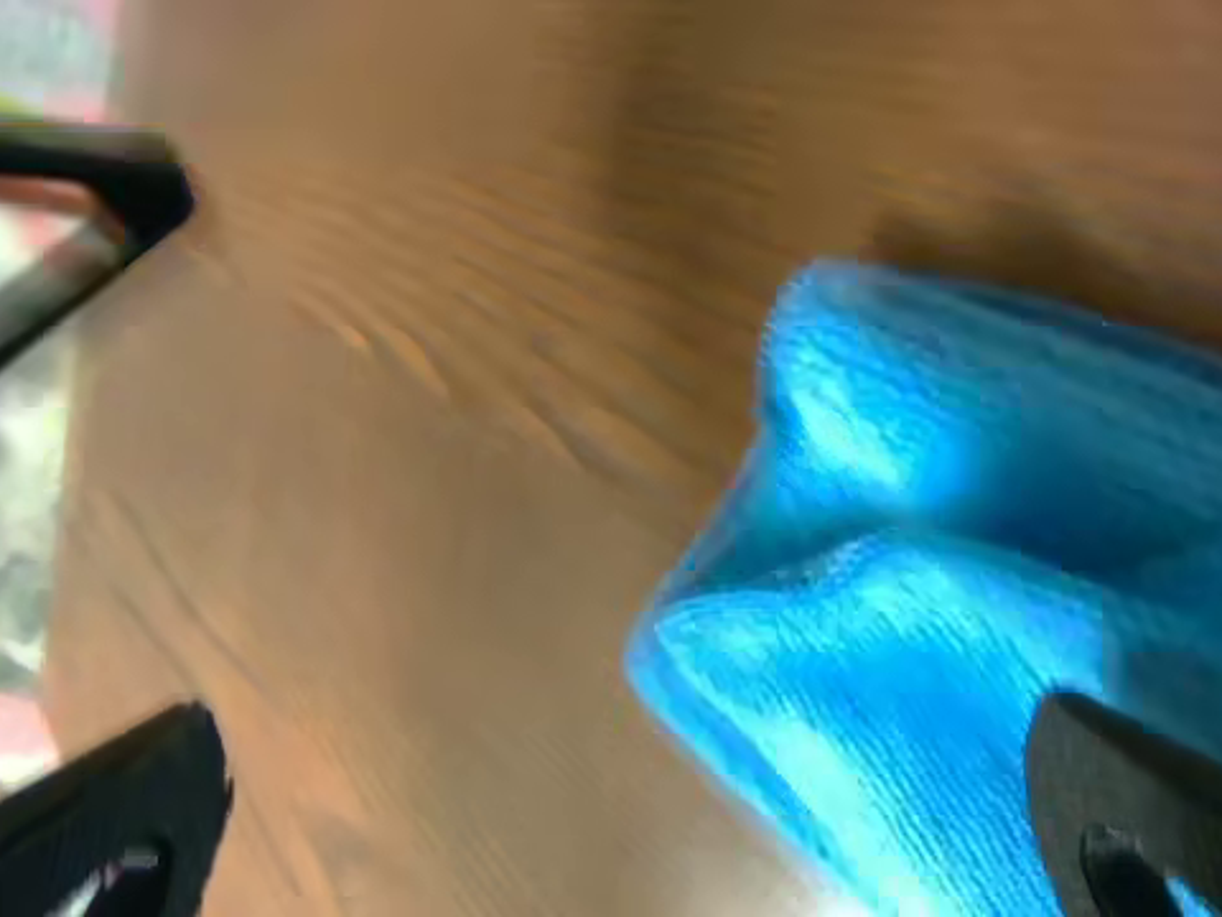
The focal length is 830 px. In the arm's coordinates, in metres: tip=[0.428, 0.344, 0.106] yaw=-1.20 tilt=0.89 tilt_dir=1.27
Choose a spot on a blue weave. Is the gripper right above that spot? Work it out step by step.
Blue weave: pixel (1047, 508)
Going straight down, the gripper lands at: (880, 676)
Offset right in the picture ≈ 0.025 m
Offset up in the picture ≈ 0.029 m
Picture right, in the arm's axes = (cos(yaw), sin(yaw)) = (cos(-1.20), sin(-1.20)) = (0.362, -0.932)
Picture up, in the arm's axes = (-sin(yaw), cos(yaw)) = (0.932, 0.362)
Move = offset right × picture right + offset up × picture up = 0.025 × (0.362, -0.932) + 0.029 × (0.932, 0.362) = (0.036, -0.013) m
New position = tip + move = (0.428, 0.344) + (0.036, -0.013) = (0.464, 0.331) m
Length of the move = √(0.036² + (-0.013)²) = 0.038 m
Lined up (within 0.02 m)? 0.038 ≥ 0.02, so no
